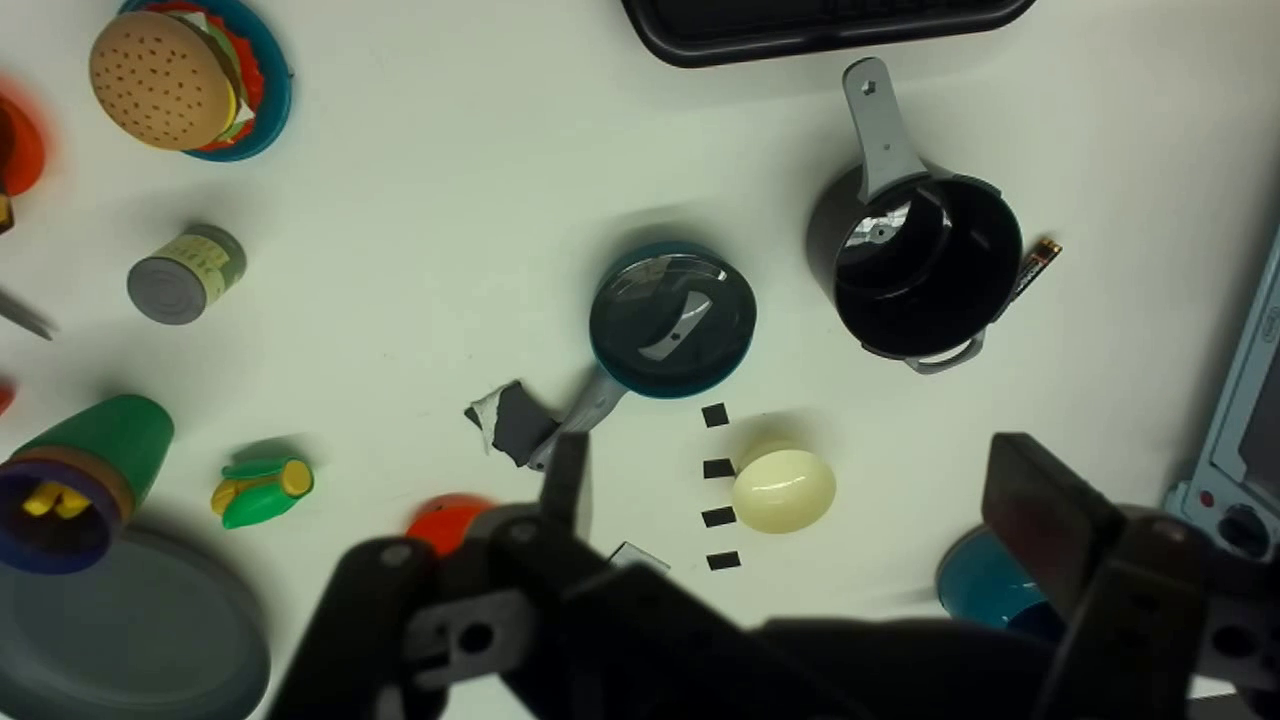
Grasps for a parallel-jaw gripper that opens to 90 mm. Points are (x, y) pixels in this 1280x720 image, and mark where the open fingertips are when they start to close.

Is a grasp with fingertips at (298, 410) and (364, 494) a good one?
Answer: No

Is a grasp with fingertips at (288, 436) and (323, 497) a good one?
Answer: Yes

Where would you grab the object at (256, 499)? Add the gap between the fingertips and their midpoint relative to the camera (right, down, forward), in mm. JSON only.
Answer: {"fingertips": [[236, 434], [301, 517]], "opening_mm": 85, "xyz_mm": [-281, 87, 553]}

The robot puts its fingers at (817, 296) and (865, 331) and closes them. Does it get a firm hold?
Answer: No

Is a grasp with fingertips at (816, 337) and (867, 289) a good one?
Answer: Yes

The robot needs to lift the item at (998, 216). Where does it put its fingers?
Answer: [[780, 268], [860, 267]]

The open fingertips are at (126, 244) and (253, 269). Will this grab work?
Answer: Yes

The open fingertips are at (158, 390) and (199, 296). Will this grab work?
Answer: No

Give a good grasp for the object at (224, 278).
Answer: [[148, 231], [232, 310]]

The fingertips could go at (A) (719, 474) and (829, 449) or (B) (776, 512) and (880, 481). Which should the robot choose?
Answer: A

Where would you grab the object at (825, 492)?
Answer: [[723, 491], [829, 453]]

